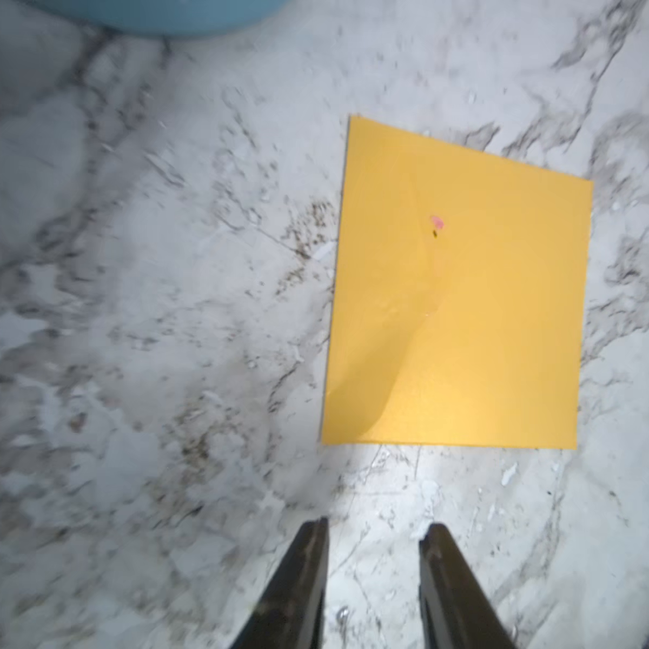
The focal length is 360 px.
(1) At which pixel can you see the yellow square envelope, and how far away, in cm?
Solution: x=459, y=315, 14.0 cm
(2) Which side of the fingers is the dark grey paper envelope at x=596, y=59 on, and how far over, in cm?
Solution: Dark grey paper envelope not visible
